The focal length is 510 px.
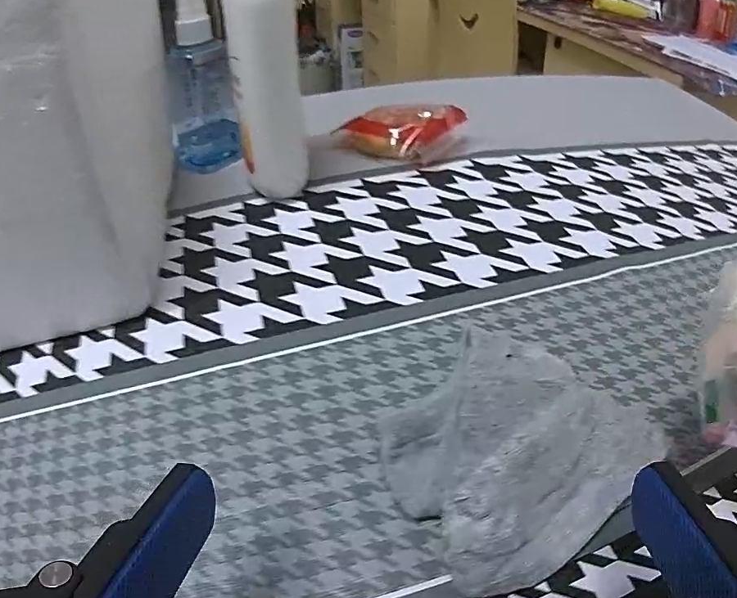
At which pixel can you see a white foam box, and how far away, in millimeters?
(1, 191), 157 millimeters

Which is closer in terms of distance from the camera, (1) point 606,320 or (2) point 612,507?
(2) point 612,507

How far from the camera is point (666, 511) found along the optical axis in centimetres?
8.2

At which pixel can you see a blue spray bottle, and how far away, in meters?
(201,93), 0.293 meters

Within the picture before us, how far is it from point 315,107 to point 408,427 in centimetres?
31.0

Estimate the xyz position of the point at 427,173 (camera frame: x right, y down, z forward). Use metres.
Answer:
(0.035, -0.076, 0.300)

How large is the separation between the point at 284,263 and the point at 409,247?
0.201 ft

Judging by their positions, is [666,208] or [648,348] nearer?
[648,348]

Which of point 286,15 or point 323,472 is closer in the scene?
point 323,472

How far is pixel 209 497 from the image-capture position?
10.6 centimetres

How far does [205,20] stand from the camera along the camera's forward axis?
10.65 inches

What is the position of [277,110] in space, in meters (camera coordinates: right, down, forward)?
(-0.050, -0.099, 0.250)

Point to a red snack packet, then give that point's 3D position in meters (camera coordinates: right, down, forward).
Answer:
[406,130], at (0.022, -0.105, 0.302)

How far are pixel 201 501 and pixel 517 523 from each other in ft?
0.265

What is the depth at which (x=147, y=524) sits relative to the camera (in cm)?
8.2

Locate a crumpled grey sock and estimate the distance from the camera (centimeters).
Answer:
(500, 470), 12.4 centimeters

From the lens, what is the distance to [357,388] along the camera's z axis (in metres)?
0.184

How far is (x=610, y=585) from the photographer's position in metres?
0.120

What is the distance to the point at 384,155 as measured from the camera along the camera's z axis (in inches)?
12.22

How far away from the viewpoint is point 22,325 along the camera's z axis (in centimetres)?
20.1

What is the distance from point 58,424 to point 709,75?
80.0 centimetres

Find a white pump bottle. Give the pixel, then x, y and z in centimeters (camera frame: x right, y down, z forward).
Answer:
(264,60), at (-5.4, -12.0, 23.1)
